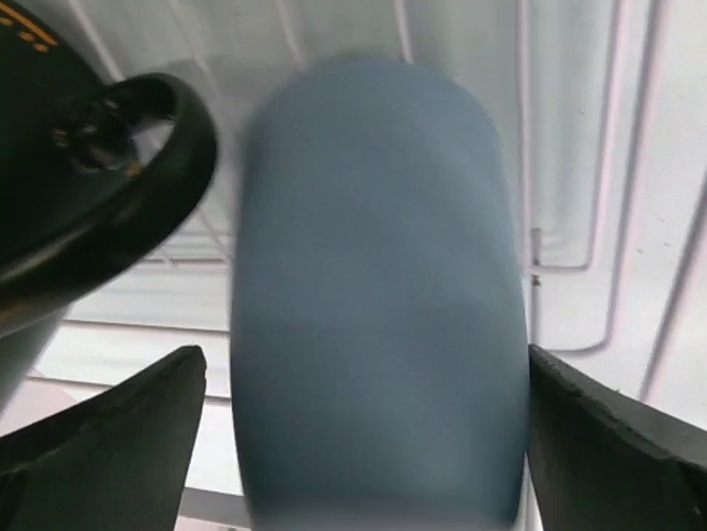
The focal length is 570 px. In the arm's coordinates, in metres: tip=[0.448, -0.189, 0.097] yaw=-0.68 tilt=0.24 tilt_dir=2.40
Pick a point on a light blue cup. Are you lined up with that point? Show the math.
Light blue cup: pixel (379, 335)
Spot straight below the gripper: (415, 168)
Error right in the image ≈ 0.009 m (measured parallel to the ground, though from here the point appears left of the landing spot)
Error up in the image ≈ 0.037 m (measured parallel to the ground, though from here the point appears below the landing spot)
Image right, in the arm's axes = (cos(yaw), sin(yaw)) = (cos(-0.68), sin(-0.68)) = (0.778, -0.629)
Image up, in the arm's axes = (-sin(yaw), cos(yaw)) = (0.629, 0.778)
Move = error right · image right + error up · image up = 0.009 · (0.778, -0.629) + 0.037 · (0.629, 0.778) = (0.030, 0.023) m
New position = tip + move = (0.448, -0.189) + (0.030, 0.023) = (0.478, -0.166) m
Length of the move = √(0.030² + 0.023²) = 0.038 m
Lined up (within 0.02 m)? 0.038 ≥ 0.02, so no
